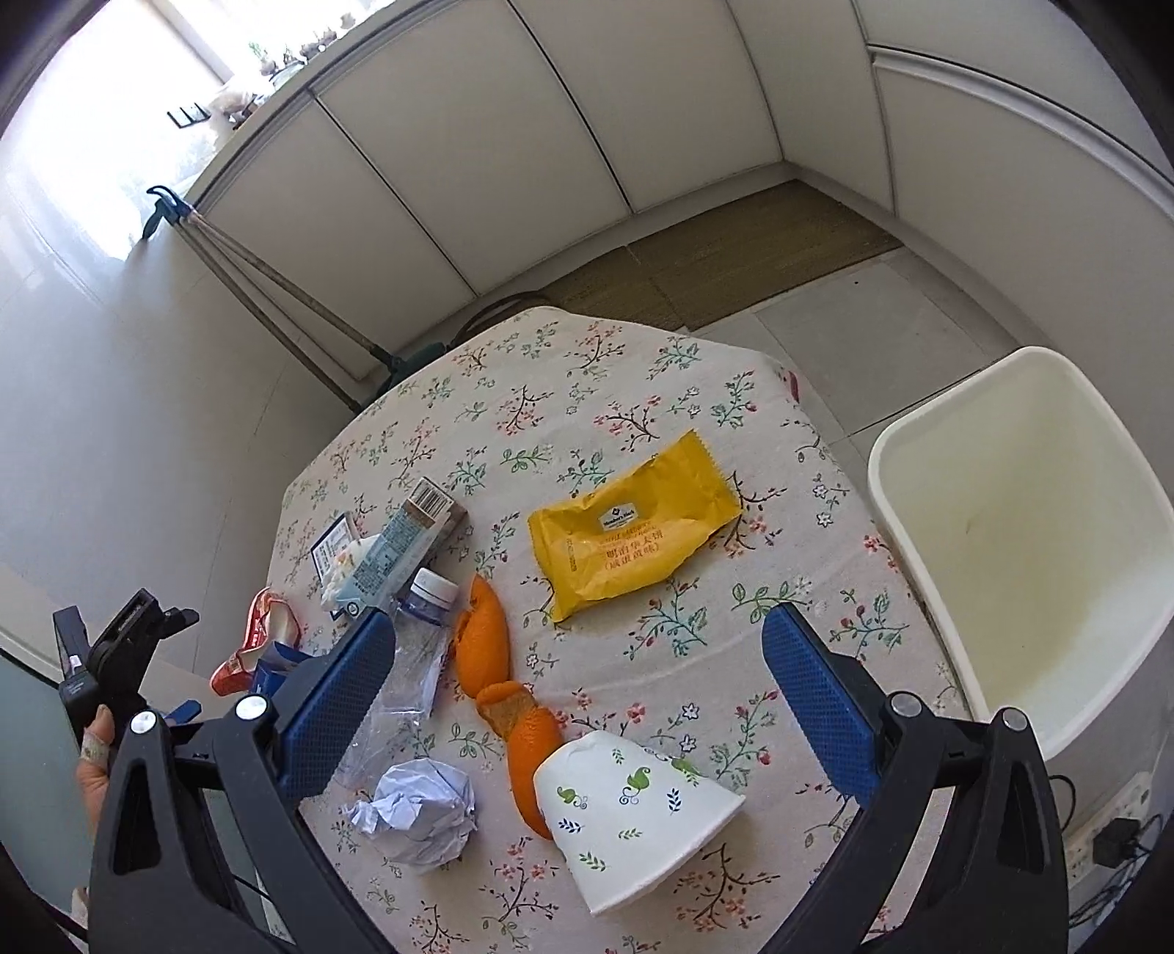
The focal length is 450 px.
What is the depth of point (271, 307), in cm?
83.8
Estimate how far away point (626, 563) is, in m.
0.265
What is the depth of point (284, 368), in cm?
82.5
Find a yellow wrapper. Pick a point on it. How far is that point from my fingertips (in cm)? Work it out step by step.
Where the fingertips would meet: pixel (582, 610), depth ≈ 12.9 cm
Yellow wrapper: pixel (613, 541), depth ≈ 27.9 cm
Ahead = object depth − fingertip depth = 27.9 − 12.9 = 15.0 cm
Right of the fingertips ≈ 2.1 cm
Down from the fingertips ≈ -0.2 cm
Total distance = √(ahead² + right² + down²) = √(15.0² + 2.1² + (-0.2)²) = 15.1 cm
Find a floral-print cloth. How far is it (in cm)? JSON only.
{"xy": [552, 402], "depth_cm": 38.6}
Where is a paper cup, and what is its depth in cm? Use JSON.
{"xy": [625, 813], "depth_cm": 16.0}
